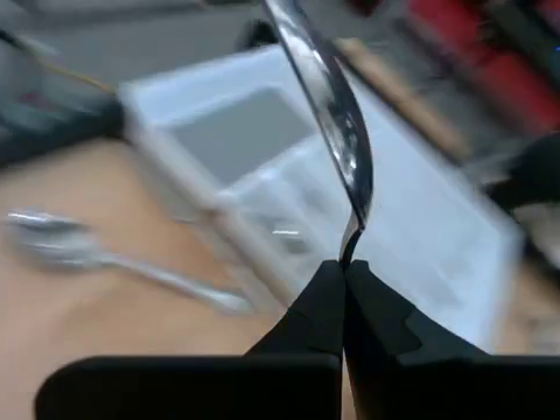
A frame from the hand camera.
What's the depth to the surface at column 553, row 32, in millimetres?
862

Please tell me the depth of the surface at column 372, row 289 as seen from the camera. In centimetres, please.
8.1

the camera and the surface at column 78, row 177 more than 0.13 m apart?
Yes.

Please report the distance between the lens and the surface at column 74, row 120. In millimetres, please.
331

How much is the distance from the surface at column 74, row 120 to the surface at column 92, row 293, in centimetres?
15.1

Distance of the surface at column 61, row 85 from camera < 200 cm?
Yes.

